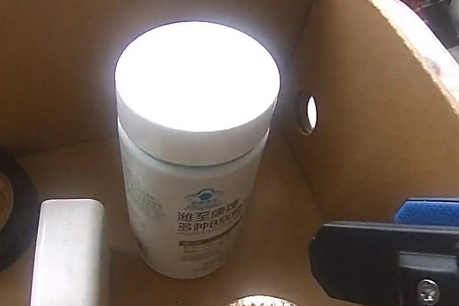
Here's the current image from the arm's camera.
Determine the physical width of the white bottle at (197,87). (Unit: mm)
About 50 millimetres.
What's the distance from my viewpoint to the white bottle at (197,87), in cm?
About 13.5 centimetres.
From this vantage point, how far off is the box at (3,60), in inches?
That's 6.9 inches.
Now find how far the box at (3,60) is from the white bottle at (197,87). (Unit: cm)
Best guess: 11.3 centimetres.
